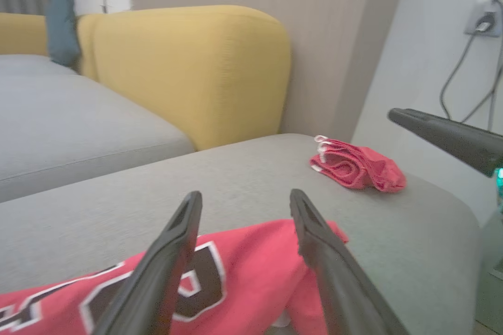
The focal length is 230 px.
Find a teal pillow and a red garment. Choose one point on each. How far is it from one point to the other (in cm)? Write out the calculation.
Teal pillow: at (61, 21), depth: about 130.1 cm
Red garment: at (353, 164), depth: about 40.1 cm
Offset in the image plane: about 159.3 cm
Depth offset = 130.1 - 40.1 = 90.0 cm
Straight-line distance = sqrt(offset in the image plane^2 + depth offset^2) = sqrt(159.3^2 + 90.0^2) = 183.0 cm
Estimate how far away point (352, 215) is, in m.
0.339
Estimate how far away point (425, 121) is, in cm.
16.7
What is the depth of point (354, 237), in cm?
29.7
